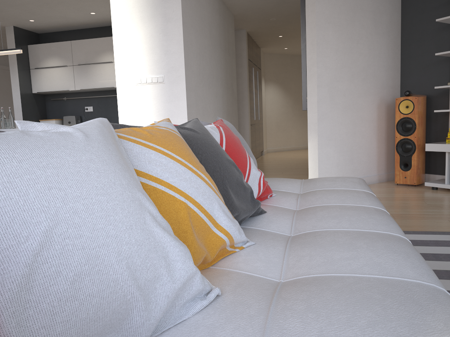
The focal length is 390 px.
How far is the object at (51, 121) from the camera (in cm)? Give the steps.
Opposite edges: (39, 121), (63, 121)
Actual size ≈ 41.2 cm
Apparent size = 63 - 39 = 24 px
Distance from the camera = focal length * actual size / apparent size = 390 * 41.2 / 24 = 669.5 cm
